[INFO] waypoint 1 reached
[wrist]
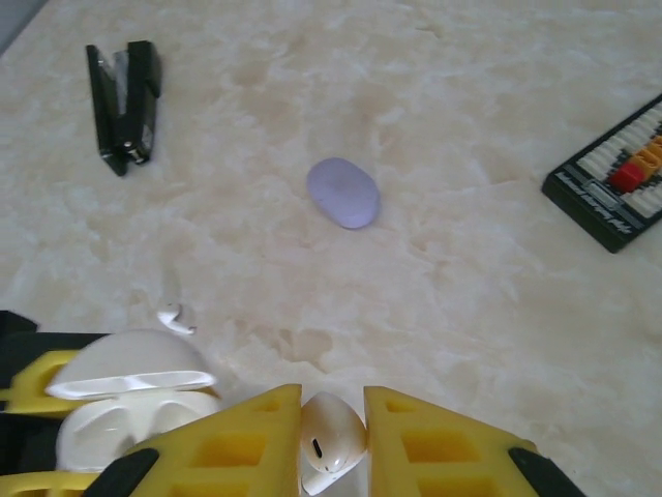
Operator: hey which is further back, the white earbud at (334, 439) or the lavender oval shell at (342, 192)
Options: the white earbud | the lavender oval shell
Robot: the lavender oval shell
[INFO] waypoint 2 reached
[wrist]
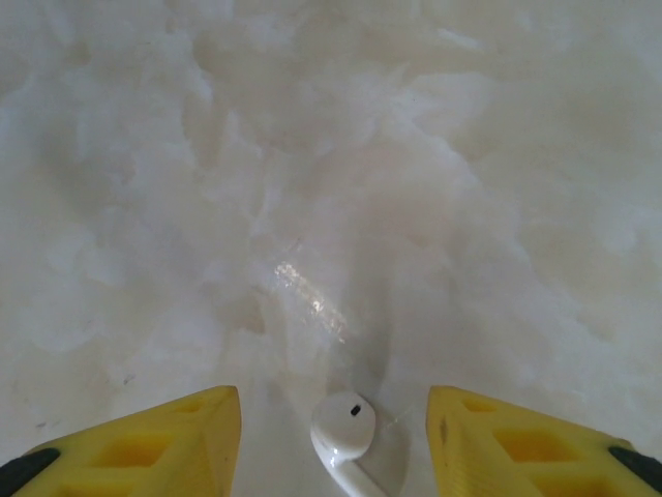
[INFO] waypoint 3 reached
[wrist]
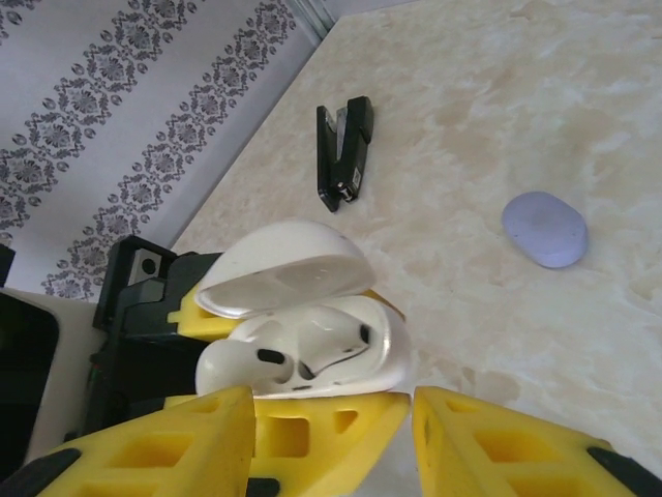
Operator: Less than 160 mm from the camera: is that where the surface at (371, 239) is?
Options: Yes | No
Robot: No
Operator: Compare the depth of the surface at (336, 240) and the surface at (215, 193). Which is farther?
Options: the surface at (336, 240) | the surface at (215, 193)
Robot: the surface at (215, 193)
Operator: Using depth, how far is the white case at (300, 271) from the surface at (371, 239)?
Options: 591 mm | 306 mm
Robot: 306 mm
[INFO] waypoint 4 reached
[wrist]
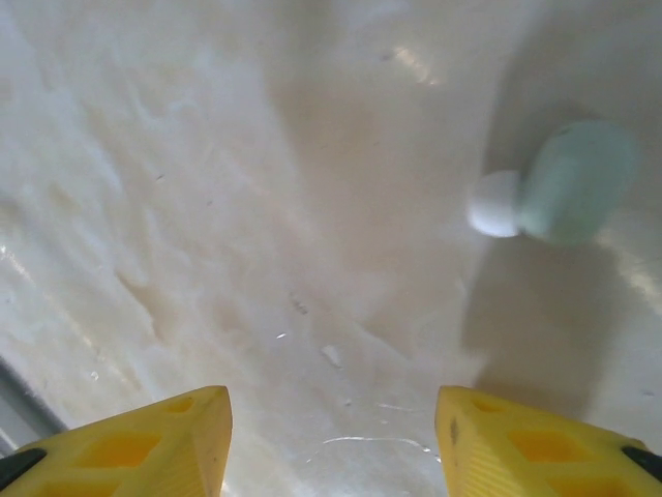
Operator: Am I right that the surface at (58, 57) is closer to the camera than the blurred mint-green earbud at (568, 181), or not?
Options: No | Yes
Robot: No
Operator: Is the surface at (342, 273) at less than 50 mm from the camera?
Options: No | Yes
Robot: No
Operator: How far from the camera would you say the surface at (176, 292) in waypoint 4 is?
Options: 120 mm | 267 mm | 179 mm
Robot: 120 mm
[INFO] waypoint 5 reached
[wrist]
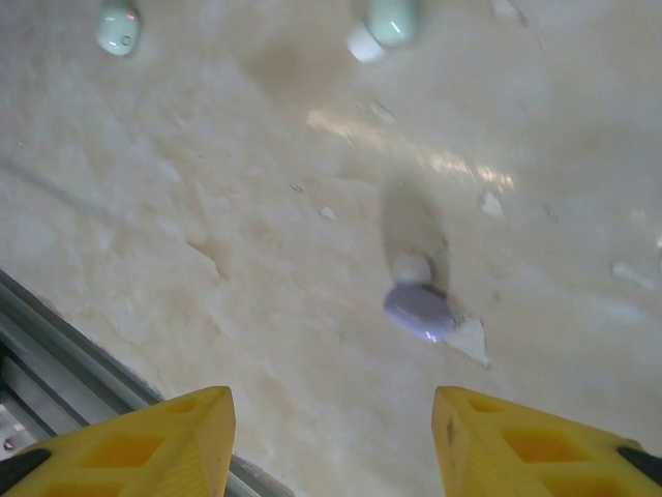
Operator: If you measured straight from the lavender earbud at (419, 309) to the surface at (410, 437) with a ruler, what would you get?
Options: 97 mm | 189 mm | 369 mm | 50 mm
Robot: 50 mm
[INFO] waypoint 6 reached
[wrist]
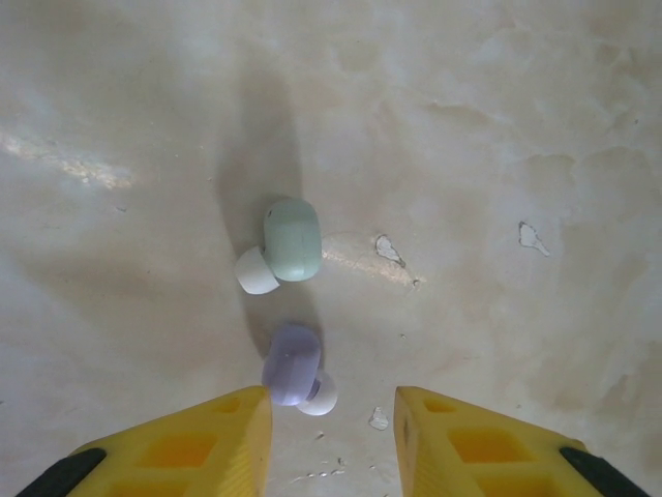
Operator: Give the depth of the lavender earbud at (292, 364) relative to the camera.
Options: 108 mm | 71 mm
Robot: 108 mm
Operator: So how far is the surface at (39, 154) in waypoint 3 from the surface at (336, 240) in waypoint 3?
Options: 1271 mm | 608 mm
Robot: 608 mm
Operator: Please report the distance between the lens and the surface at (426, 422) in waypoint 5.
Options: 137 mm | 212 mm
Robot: 137 mm
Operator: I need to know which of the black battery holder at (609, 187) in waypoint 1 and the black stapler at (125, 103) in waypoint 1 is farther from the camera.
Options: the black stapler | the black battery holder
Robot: the black stapler
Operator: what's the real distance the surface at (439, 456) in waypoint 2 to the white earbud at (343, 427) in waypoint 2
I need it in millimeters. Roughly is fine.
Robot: 29 mm.
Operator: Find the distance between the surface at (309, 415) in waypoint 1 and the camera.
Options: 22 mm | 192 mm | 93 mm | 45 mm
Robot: 93 mm
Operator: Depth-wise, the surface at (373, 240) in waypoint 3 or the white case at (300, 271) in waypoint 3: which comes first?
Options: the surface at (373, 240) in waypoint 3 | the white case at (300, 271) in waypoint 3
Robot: the white case at (300, 271) in waypoint 3
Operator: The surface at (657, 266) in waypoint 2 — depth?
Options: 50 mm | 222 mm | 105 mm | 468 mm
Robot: 105 mm
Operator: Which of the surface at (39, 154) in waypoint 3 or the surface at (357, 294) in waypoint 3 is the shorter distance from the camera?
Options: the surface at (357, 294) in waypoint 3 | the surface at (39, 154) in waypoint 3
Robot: the surface at (357, 294) in waypoint 3
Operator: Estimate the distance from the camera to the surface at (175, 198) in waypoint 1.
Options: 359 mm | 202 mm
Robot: 359 mm
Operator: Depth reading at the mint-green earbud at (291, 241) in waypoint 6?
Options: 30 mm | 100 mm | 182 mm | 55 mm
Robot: 100 mm
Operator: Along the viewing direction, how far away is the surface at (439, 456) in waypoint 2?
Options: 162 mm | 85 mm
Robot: 85 mm
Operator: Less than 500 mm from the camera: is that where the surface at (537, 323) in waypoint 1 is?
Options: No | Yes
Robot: Yes
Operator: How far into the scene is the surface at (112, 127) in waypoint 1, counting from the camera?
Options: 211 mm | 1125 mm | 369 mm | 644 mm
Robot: 369 mm
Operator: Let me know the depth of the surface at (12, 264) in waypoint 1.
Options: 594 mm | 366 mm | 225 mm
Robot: 366 mm
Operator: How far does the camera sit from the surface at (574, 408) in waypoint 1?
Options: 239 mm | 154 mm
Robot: 239 mm
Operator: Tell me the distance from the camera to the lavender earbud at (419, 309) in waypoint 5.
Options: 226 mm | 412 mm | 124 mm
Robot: 124 mm
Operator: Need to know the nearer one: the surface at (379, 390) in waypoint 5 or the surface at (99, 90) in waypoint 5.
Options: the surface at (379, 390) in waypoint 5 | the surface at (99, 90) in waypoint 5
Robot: the surface at (379, 390) in waypoint 5
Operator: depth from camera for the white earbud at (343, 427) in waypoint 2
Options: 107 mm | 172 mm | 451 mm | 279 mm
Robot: 107 mm
